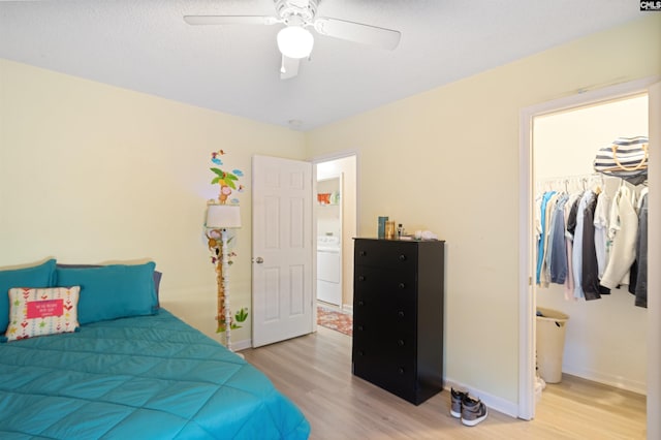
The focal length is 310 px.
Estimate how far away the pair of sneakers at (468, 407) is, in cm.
213.5
